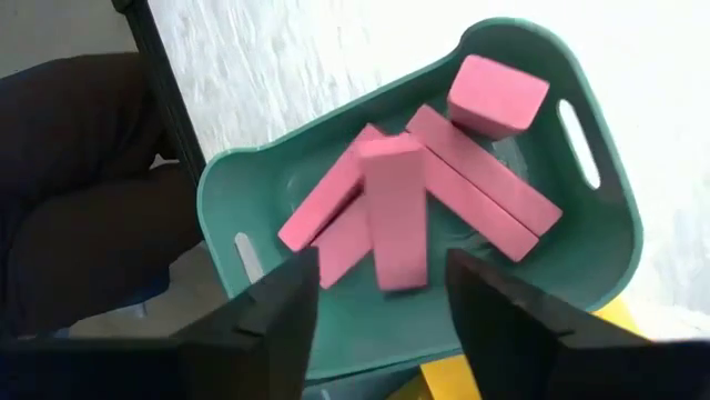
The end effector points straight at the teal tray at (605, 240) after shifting 75 millimeters right and 0 millimeters up.
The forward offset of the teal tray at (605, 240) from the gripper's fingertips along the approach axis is 15 millimeters.
